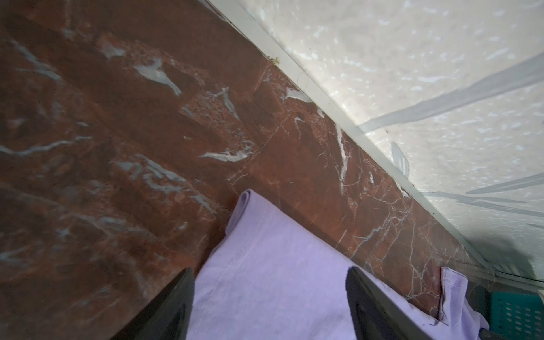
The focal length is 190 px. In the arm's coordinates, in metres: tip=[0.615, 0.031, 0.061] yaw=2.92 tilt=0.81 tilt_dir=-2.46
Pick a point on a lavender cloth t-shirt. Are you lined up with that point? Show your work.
Lavender cloth t-shirt: pixel (271, 282)
Going straight down, the gripper lands at: (239, 260)
Gap right in the picture ≈ 0.028 m
Gap up in the picture ≈ -0.021 m
Picture right, in the arm's axes = (cos(yaw), sin(yaw)) = (cos(2.92), sin(2.92)) = (-0.976, 0.220)
Picture up, in the arm's axes = (-sin(yaw), cos(yaw)) = (-0.220, -0.976)
Move = gap right * picture right + gap up * picture up = 0.028 * (-0.976, 0.220) + (-0.021) * (-0.220, -0.976) = (-0.023, 0.027) m
Target = tip + move = (0.615, 0.031) + (-0.023, 0.027) = (0.592, 0.058) m
Length of the move = sqrt((-0.023)^2 + 0.027^2) = 0.035 m
Lined up (within 0.02 m)? 0.035 >= 0.02, so no
